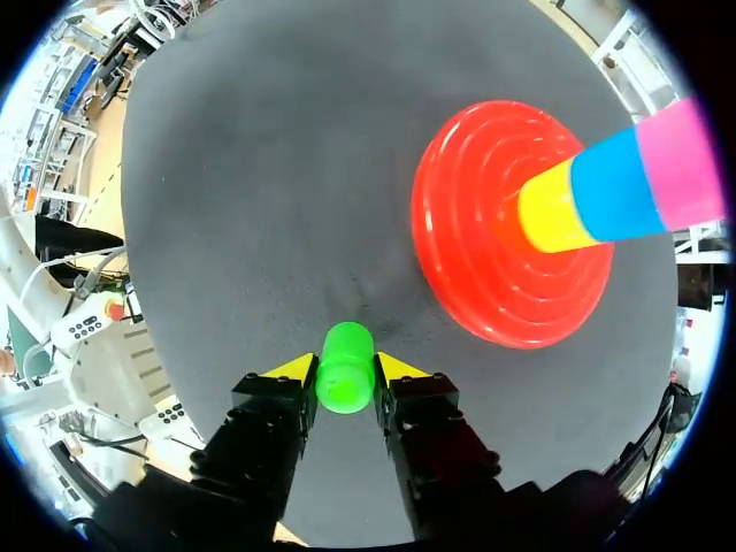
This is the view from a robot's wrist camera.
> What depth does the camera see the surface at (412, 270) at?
Approx. 5.7 inches.
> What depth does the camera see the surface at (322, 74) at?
Approx. 5.9 inches.
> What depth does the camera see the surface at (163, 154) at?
Approx. 6.8 inches.
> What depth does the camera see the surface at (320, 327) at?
Approx. 6.0 inches.
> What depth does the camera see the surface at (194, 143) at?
Approx. 6.5 inches.
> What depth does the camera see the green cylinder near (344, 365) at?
Approx. 3.9 inches.
